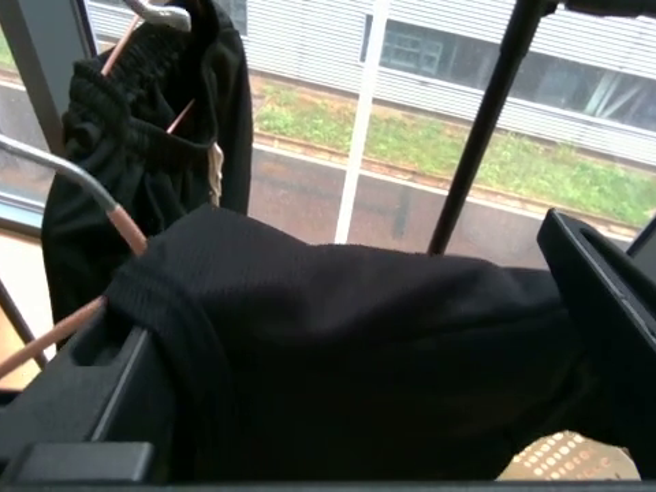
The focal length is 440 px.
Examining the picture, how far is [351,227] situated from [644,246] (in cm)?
74.7

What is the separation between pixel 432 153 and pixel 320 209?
0.374 m

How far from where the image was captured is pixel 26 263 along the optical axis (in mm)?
1540

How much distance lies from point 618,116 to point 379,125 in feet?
1.702

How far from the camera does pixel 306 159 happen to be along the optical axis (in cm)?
118.7

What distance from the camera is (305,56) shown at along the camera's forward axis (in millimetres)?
983

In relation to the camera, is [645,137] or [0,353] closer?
[645,137]

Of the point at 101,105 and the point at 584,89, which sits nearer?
the point at 101,105

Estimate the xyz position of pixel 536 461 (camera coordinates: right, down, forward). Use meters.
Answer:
(0.525, 0.541, 1.079)

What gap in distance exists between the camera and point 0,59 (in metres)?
1.081

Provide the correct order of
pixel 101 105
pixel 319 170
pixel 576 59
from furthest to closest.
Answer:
pixel 319 170, pixel 576 59, pixel 101 105

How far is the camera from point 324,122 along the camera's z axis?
1.093 m

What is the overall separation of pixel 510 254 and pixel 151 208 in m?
1.072

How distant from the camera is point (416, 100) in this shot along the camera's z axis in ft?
3.245

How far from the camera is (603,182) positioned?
3.367ft

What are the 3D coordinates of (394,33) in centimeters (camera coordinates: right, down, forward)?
(13.7, -43.4, 89.4)

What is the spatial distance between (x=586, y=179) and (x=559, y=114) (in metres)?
0.197

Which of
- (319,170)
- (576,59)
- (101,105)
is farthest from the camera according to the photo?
(319,170)

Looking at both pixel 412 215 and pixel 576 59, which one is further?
pixel 412 215

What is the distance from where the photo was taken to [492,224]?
1.189 meters

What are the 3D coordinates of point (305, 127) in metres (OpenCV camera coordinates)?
(-0.055, -0.298, 1.120)

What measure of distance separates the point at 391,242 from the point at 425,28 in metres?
0.609

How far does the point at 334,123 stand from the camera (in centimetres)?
109.0
